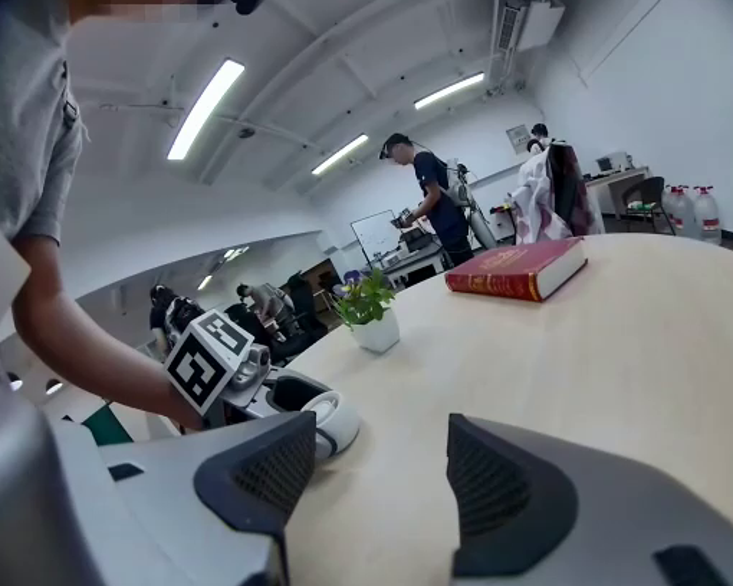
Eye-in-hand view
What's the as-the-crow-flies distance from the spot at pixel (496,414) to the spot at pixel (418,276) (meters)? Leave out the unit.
2.350

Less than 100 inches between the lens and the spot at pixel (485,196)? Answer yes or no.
No

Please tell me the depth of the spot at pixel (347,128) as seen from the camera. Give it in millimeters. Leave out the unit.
3712

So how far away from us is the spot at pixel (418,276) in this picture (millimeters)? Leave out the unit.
2435

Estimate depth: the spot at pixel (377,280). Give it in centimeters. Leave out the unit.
38.6

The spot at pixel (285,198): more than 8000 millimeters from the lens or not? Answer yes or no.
No

